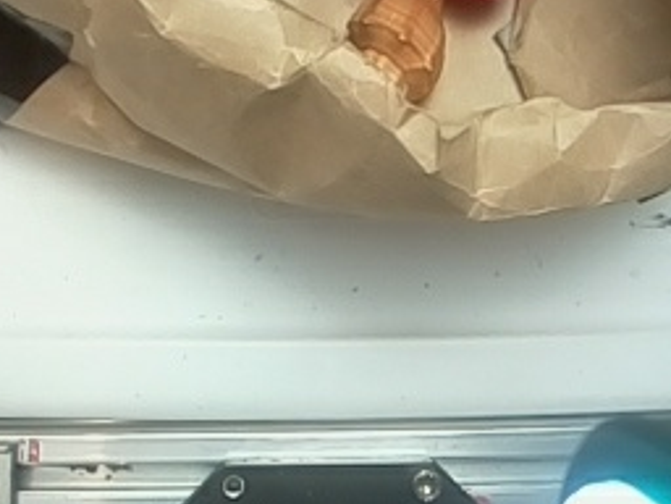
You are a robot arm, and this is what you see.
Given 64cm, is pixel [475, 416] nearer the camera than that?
Yes.
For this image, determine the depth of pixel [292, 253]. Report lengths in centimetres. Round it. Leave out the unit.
29
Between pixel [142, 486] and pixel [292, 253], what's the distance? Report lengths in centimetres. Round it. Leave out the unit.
9
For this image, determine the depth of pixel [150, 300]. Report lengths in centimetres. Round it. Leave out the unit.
28
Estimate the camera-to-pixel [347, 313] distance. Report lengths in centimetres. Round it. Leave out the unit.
29
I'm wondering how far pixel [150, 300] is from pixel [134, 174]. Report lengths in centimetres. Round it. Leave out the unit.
4
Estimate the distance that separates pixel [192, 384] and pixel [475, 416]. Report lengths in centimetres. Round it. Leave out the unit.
9
